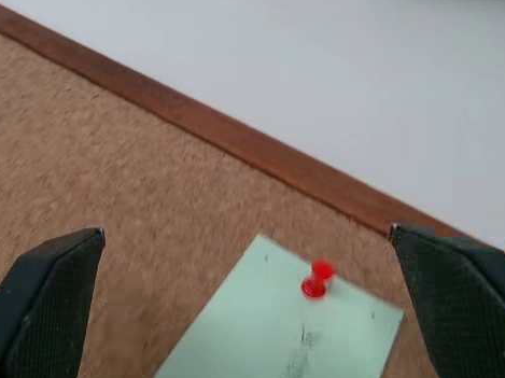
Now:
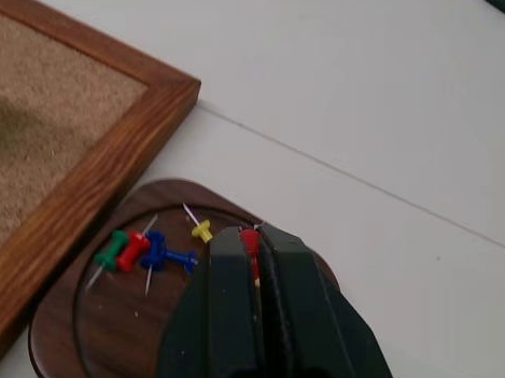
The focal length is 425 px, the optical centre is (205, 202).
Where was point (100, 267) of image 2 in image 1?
out of view
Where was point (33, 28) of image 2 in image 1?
[335, 208]
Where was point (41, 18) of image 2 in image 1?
[341, 192]
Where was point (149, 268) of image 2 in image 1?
out of view
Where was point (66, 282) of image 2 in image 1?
out of view
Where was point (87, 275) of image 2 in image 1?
out of view
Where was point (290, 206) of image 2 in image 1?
out of view
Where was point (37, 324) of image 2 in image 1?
out of view
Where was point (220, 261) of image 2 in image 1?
on the gripper
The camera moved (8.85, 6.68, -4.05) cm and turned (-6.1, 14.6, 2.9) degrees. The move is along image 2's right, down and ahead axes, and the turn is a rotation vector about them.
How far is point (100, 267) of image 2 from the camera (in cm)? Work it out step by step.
In image 1: out of view, so can't triangulate
Depth by eye ~ 14.0 cm
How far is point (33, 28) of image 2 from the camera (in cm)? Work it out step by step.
In image 1: (335, 208)
Lens distortion: small
Corrected for the turn = (335, 208) rotated by (6.1, -14.6, -2.9) degrees = (222, 159)
Shift in x = 222 - 33 = 189 px
Pixels from centre = 222 - 205 = 17 px
Depth = (focal length * move right - pixels from centre * move ahead) / shift = (425 * 8.85 - 17 * (-4.05)) / 189 = (3761.25 - (-68.85)) / 189 = 3830.1 / 189 = 20.3 cm
